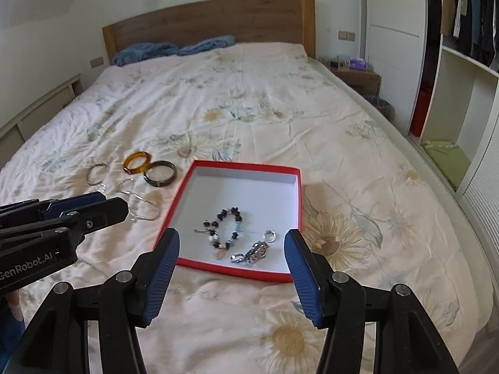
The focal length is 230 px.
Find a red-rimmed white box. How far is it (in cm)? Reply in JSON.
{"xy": [265, 194], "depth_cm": 40.8}
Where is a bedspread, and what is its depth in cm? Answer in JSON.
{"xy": [225, 337], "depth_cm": 21.1}
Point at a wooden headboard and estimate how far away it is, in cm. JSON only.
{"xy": [261, 18], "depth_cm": 147.2}
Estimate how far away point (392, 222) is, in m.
0.306
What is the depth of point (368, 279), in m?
0.250
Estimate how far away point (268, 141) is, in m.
0.523
